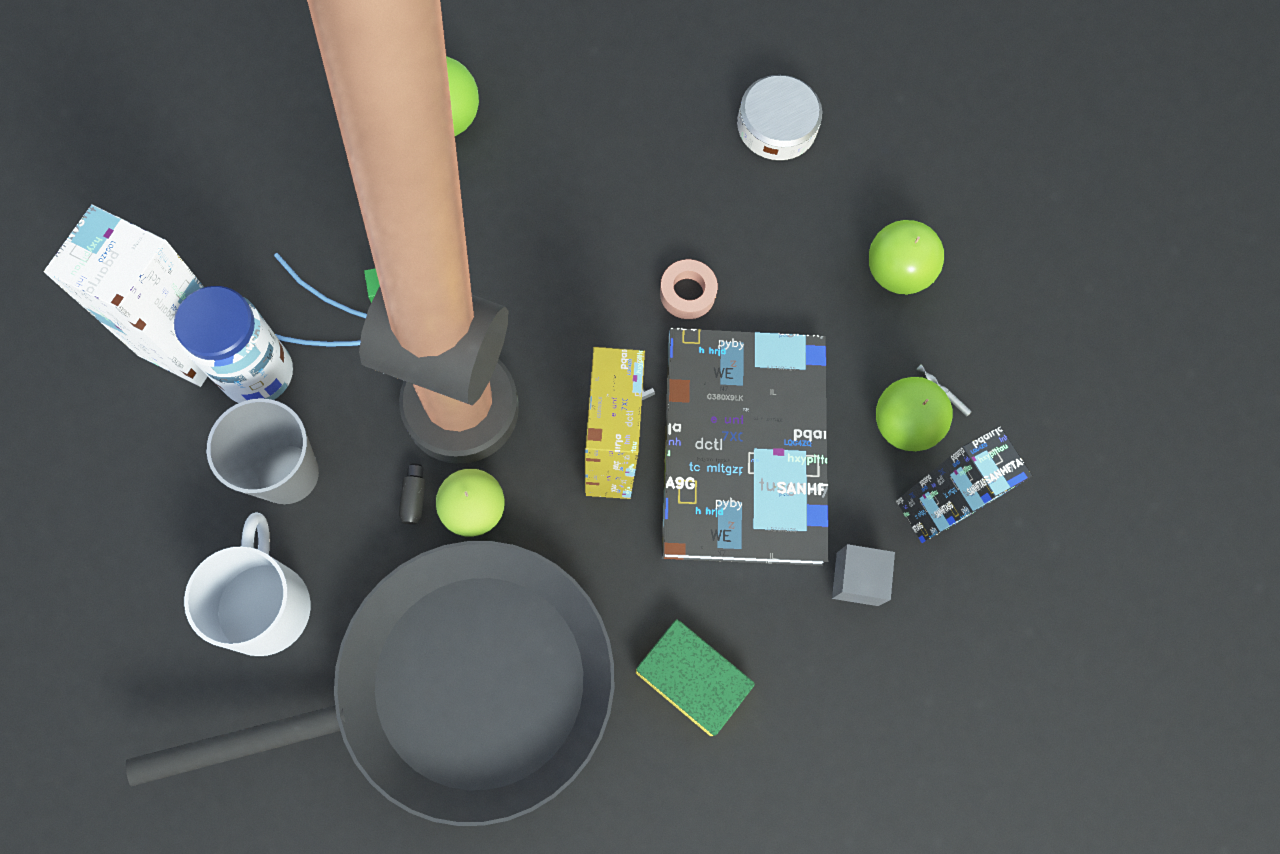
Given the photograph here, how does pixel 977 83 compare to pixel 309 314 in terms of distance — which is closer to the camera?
pixel 309 314

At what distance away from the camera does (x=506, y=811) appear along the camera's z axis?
3.040 feet

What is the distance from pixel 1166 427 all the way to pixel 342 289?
0.828m

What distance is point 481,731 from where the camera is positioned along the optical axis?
976mm

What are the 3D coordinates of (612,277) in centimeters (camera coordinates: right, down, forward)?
(-2.8, -15.1, 111.1)

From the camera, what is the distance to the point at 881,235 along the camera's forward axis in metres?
1.081

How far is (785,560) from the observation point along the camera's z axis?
1.028 meters

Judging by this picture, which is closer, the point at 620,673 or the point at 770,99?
the point at 620,673

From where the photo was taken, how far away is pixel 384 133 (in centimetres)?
59.5

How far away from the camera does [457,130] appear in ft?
3.646

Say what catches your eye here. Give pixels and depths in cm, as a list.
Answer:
- sponge (694, 678): 97.5 cm
- cup (263, 452): 103.2 cm

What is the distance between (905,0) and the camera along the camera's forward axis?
4.010ft

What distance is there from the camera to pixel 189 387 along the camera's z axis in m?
1.058

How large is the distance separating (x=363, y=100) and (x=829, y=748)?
695mm

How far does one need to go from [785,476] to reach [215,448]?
1.673 feet

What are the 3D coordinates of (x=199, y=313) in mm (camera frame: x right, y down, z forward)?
(-373, -96, 936)

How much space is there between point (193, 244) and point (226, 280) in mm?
53

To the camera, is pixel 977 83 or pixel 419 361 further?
pixel 977 83
